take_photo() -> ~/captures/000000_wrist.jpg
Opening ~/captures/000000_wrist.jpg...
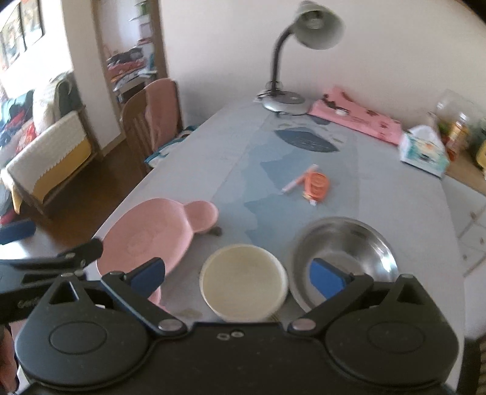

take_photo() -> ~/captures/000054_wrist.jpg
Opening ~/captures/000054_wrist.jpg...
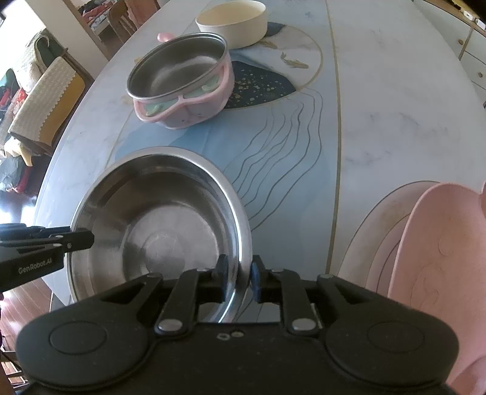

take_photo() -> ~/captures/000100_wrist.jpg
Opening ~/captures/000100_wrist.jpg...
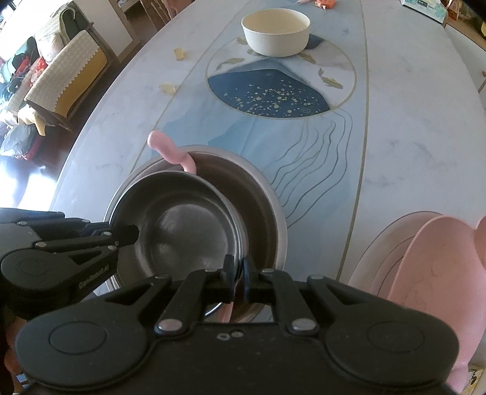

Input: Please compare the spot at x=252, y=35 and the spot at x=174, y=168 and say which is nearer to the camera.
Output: spot at x=174, y=168
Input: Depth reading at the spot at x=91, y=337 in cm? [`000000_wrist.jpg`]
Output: 4.3
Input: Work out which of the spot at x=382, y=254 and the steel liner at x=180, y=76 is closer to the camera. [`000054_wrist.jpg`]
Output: spot at x=382, y=254
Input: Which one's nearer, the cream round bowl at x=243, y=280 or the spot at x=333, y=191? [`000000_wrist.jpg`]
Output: cream round bowl at x=243, y=280
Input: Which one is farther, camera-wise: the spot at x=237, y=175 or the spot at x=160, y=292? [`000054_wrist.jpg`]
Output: spot at x=237, y=175
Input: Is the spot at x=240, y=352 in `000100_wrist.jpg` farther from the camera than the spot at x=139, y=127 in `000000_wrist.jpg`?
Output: no
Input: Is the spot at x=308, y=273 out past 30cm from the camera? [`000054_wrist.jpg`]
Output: no
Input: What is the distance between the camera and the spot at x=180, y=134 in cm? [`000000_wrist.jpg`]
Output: 114.0
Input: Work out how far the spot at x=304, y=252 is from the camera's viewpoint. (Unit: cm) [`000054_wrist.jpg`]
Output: 19.7
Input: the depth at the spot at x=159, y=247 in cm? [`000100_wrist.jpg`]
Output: 18.8
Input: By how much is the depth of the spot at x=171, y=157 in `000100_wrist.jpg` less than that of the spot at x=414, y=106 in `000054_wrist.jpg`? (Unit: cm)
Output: 4.1
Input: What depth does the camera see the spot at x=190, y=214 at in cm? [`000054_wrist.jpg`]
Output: 19.3
